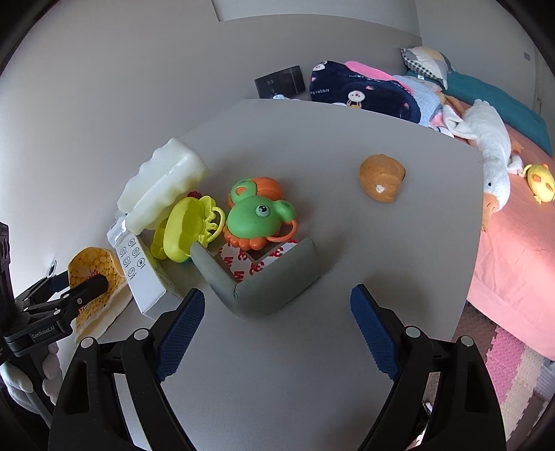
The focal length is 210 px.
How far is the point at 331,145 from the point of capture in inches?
8.61

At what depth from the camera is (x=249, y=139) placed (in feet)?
0.891

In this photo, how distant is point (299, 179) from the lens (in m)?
0.193

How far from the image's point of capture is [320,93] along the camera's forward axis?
1.526 ft

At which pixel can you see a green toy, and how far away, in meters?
(259, 218), 0.137 meters

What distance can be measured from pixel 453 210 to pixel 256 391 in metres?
0.196

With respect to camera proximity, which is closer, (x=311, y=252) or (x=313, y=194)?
(x=311, y=252)

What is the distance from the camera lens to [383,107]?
36.6 cm

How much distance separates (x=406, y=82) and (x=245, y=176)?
0.948 metres

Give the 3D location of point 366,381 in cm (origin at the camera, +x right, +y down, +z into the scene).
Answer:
(4.7, 7.9, 8.6)

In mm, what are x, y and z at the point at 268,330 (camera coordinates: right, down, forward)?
(-5, 58, 117)

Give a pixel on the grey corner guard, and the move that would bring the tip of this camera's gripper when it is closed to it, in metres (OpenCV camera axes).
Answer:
[264, 288], offset (-0.008, -0.009, -0.026)

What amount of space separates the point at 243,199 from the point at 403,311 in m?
0.128

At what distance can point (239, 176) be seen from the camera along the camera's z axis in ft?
0.718

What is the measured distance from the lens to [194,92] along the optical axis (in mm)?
346

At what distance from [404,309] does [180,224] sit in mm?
160

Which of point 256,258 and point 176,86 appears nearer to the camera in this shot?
point 256,258

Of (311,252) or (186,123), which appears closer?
(311,252)

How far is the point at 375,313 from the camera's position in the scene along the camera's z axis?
3.20 inches
